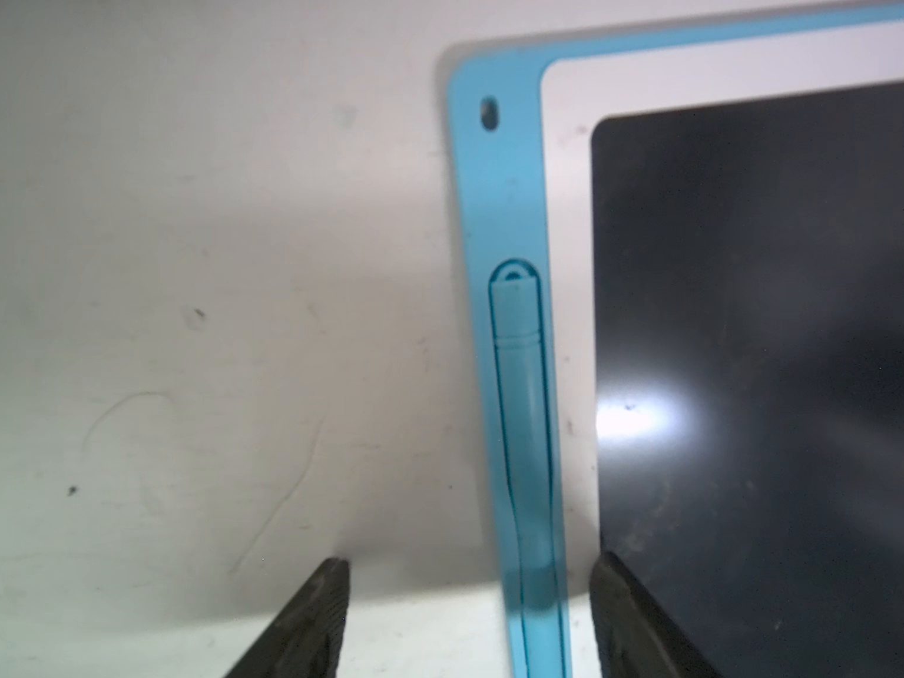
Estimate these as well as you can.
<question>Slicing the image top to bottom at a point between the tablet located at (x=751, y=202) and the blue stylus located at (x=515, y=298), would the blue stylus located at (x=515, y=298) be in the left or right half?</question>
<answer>left</answer>
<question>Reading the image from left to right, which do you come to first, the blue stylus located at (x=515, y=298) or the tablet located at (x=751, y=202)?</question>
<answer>the blue stylus</answer>
